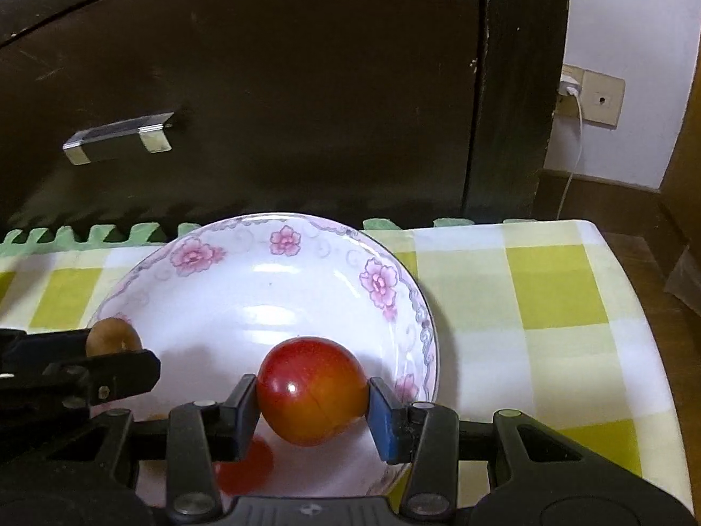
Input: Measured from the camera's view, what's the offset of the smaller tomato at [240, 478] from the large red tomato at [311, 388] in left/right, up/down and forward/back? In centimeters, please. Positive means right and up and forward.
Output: [-2.9, -4.5, 2.4]
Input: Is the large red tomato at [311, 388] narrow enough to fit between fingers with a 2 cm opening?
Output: No
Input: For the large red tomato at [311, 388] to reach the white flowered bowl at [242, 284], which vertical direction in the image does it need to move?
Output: up
